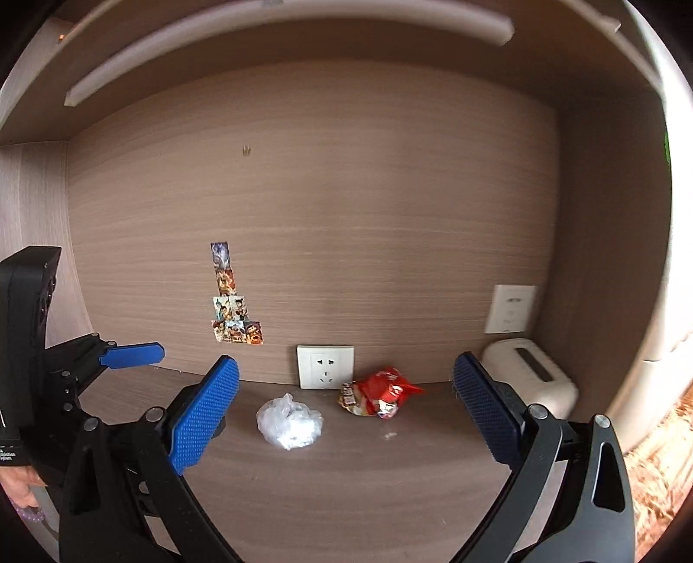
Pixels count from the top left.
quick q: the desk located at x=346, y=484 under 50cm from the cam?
yes
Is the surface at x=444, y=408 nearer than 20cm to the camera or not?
no
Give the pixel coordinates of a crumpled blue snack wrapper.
not in view
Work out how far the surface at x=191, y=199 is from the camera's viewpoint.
31.9cm
